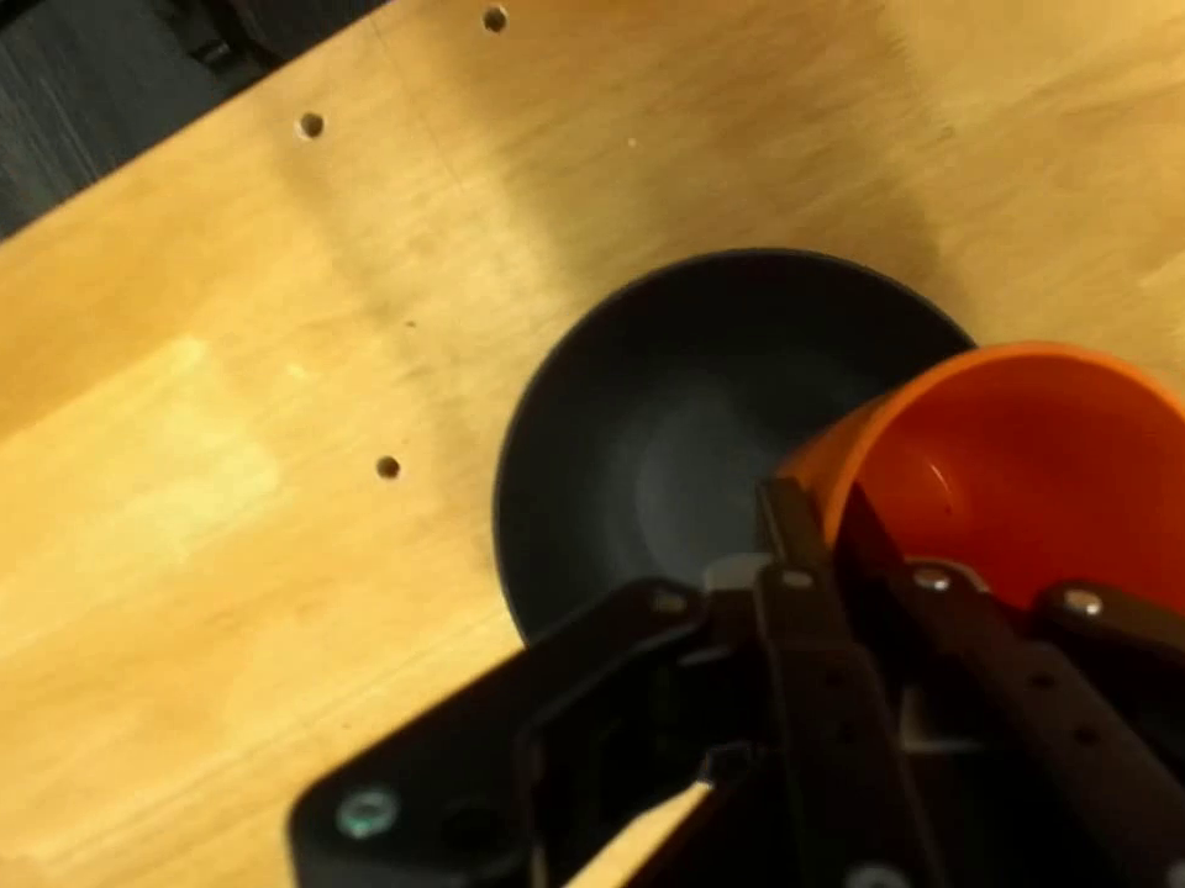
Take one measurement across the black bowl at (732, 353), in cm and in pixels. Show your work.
Actual size: about 15.2 cm
Edges: (505, 587), (850, 264)
Size in pixels = sqrt((850 - 505)^2 + (587 - 264)^2) = 473 px
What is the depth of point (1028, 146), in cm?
32.9
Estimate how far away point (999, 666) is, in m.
0.100
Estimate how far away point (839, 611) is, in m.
0.120
